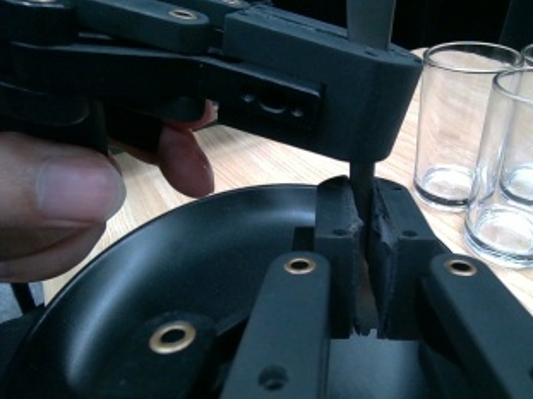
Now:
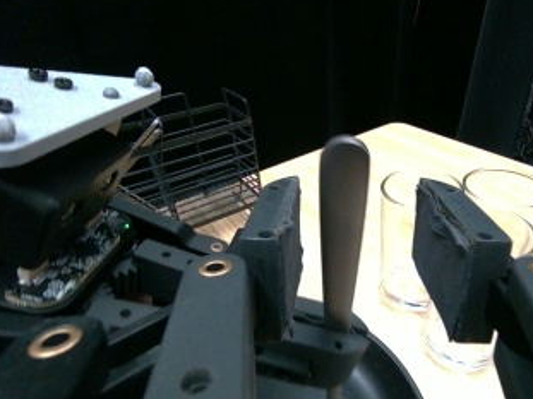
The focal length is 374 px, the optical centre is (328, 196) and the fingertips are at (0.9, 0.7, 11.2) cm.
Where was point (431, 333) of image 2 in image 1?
[472, 227]
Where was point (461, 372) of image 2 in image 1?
[508, 268]
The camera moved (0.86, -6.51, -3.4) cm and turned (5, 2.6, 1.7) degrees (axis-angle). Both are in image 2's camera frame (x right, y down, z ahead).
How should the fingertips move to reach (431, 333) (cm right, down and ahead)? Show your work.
Same point in image 1: (472, 227)
Lens distortion: small
Corrected for the turn = (472, 227) rotated by (-5, -2.6, -1.7) degrees = (456, 255)
Parallax in y = 255 - 333 = -78 px
Pixels from centre = 255 - 196 = 59 px
Depth = (focal length × move down - pixels from centre × move ahead) / parallax = (374 × (-6.51) - 59 × (-3.4)) / (-78) = (-2434.74 - (-200.6)) / (-78) = -2234.14 / (-78) = 28.6 cm
Right of the camera = (x - centre x) × depth / focal length = (431 - 328) × 28.6 / 374 = 7.9 cm
Down from the camera = (y - centre y) × depth / focal length = (333 - 196) × 28.6 / 374 = 10.5 cm
Offset = (right, down, depth) - fingertips = (7.9, 10.5, 28.6) - (0.9, 0.7, 11.2) = (7.0, 9.8, 17.4) cm
Between the fingers? no
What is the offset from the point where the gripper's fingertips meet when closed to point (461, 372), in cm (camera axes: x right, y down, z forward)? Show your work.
Same point in image 1: (508, 268)
Lens distortion: small
Corrected for the turn = (508, 268) rotated by (-5, -2.6, -1.7) degrees = (493, 295)
Parallax in y = 295 - 372 = -77 px
Pixels from centre = 295 - 196 = 99 px
Depth = (focal length × move down - pixels from centre × move ahead) / parallax = (374 × (-6.51) - 99 × (-3.4)) / (-77) = (-2434.74 - (-336.6)) / (-77) = -2098.14 / (-77) = 27.2 cm
Right of the camera ≈ 9.8 cm
Down from the camera ≈ 12.9 cm
Offset = (right, down, depth) - fingertips = (9.8, 12.9, 27.2) - (0.9, 0.7, 11.2) = (8.9, 12.2, 16.0) cm
Between the fingers? no
